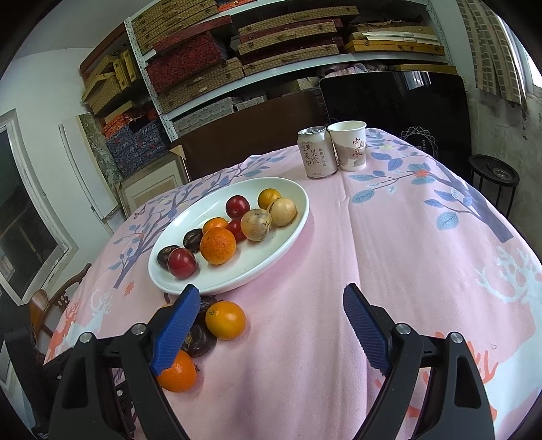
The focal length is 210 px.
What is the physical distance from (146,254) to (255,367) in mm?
329

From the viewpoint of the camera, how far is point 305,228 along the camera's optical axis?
281 mm

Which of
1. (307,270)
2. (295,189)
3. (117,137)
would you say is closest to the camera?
(307,270)

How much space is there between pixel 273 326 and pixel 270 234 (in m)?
0.135

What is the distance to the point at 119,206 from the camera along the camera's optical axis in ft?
4.267

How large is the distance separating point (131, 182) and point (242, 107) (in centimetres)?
92.6

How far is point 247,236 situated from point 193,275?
93mm

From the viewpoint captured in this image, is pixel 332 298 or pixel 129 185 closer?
pixel 332 298

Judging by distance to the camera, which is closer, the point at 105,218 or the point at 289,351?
the point at 289,351

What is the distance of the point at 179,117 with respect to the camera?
108.1cm

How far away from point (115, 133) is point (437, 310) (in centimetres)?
184.4

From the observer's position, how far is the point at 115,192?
1.259 metres

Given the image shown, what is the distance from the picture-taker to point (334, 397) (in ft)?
0.367

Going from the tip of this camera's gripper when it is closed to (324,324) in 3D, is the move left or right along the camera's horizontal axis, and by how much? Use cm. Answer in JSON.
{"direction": "right", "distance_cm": 4.5}

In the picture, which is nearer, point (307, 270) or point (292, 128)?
point (307, 270)

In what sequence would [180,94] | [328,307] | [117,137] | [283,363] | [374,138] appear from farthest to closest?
[117,137] → [180,94] → [374,138] → [328,307] → [283,363]

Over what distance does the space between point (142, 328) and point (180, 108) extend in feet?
4.300

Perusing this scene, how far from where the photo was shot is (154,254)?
0.298 metres

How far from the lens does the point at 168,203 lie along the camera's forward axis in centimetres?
54.8

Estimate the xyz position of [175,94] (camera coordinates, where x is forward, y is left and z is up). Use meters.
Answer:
(0.933, 0.565, 0.795)

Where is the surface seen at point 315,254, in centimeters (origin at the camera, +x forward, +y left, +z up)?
(23.7, -5.0, -2.7)

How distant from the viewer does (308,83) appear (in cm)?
96.0

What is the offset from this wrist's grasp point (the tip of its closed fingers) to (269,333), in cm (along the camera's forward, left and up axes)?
(4.9, 0.4, -5.9)

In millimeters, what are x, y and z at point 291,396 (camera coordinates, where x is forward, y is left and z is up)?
(124, -15, -128)

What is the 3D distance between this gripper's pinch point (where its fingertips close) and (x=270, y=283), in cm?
10.0

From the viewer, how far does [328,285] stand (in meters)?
0.198

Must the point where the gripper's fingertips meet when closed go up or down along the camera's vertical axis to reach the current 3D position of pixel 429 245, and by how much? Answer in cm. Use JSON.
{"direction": "up", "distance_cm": 2.1}
